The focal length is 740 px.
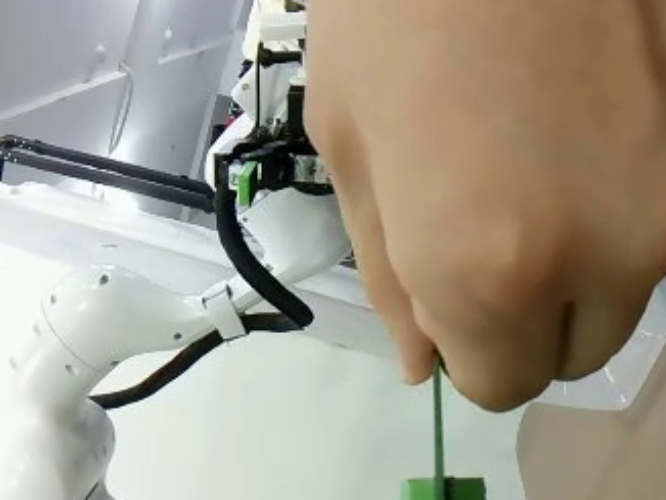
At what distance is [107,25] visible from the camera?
367.2 cm

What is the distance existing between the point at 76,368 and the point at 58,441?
0.272 ft

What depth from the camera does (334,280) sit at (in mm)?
2123

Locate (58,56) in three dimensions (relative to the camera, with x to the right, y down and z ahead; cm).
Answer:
(-128.1, -90.3, 319.5)

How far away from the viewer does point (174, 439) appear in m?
1.942

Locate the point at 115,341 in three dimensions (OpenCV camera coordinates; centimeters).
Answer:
(-22.3, 8.9, 72.7)

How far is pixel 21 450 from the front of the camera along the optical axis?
705 mm

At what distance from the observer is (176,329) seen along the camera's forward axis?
74.9cm

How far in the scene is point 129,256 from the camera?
6.390ft

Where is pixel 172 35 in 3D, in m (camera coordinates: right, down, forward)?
(-1.086, -1.426, 4.725)

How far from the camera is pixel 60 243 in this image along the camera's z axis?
1.915m

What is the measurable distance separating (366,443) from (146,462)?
2.076ft

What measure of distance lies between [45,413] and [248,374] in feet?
3.760

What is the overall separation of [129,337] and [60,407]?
0.350 ft

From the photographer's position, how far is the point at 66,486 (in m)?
0.715

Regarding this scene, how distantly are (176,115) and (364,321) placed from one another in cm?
382.0

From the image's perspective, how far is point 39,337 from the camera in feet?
2.353

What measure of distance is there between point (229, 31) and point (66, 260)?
4.720 m
